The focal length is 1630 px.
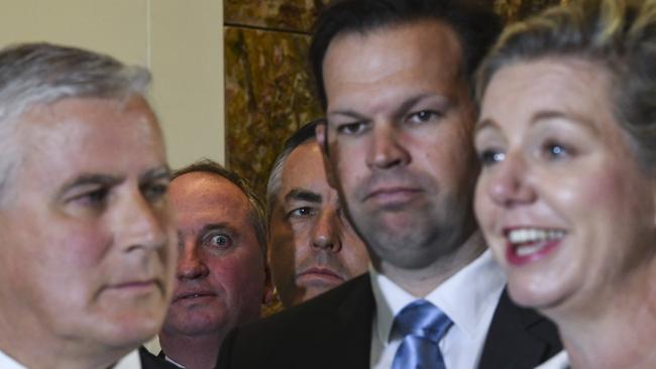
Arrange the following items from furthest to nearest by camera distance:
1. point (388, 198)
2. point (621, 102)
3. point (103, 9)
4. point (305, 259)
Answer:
point (103, 9)
point (305, 259)
point (388, 198)
point (621, 102)

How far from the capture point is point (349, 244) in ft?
13.4

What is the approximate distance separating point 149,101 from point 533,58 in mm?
662

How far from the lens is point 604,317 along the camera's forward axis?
2.58 m

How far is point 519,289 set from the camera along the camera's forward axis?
259 cm

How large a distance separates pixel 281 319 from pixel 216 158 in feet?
7.50

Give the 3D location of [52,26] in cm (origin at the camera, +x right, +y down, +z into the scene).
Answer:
(-89, -51, 527)

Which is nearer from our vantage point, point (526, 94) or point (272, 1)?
point (526, 94)

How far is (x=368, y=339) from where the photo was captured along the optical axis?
10.5 ft

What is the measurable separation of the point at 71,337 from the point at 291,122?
10.3 feet

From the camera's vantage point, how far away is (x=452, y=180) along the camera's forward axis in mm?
3090

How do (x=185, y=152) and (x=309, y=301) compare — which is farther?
(x=185, y=152)

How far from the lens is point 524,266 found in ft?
8.52

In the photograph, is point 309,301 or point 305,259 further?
point 305,259

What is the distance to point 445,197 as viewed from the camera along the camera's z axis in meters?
3.08

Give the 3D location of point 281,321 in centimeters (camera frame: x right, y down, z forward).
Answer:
(-10, 28, 332)

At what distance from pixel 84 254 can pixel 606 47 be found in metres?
0.90

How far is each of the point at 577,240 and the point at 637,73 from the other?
28cm

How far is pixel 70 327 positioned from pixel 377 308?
0.77 metres

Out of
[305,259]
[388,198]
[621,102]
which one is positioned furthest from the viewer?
[305,259]

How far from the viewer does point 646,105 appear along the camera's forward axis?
255 cm

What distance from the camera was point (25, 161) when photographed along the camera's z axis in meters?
2.64

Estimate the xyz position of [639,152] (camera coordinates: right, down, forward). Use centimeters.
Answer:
(49, -5, 255)
